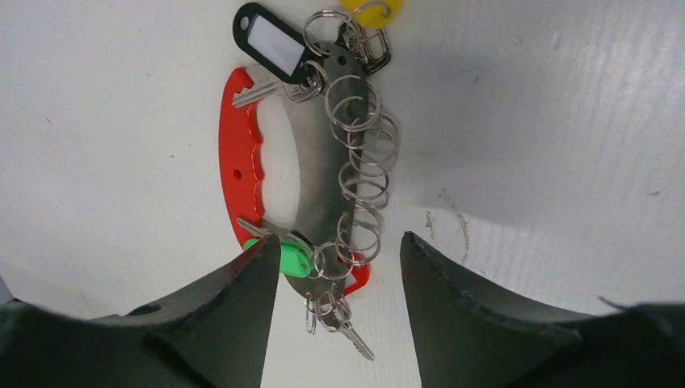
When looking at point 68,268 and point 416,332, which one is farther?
point 68,268

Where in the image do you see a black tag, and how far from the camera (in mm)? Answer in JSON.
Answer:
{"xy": [271, 39], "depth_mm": 162}

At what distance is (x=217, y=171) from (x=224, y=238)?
0.052 meters

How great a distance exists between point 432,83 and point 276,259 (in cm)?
9.7

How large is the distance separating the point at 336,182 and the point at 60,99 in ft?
0.766

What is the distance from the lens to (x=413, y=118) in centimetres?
15.6

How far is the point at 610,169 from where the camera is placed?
132 mm

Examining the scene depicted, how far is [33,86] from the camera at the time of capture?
26.8 centimetres

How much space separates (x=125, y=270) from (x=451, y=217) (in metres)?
0.310

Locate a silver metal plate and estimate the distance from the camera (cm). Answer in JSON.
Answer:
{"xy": [319, 182], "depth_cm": 18.9}

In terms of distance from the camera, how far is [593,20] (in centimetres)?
11.6

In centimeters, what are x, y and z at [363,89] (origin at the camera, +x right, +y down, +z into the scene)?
(0.9, -4.8, 15.6)

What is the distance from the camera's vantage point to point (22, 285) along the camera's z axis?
0.477m

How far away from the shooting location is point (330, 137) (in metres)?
0.175

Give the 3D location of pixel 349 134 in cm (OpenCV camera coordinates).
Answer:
(0.3, -3.0, 16.6)

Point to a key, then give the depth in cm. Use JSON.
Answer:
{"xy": [250, 95], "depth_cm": 18.2}

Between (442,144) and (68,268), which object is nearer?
(442,144)

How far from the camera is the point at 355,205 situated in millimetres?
187

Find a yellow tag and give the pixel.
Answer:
(370, 10)

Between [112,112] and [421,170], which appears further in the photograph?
[112,112]

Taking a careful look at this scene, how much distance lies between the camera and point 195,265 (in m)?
0.276
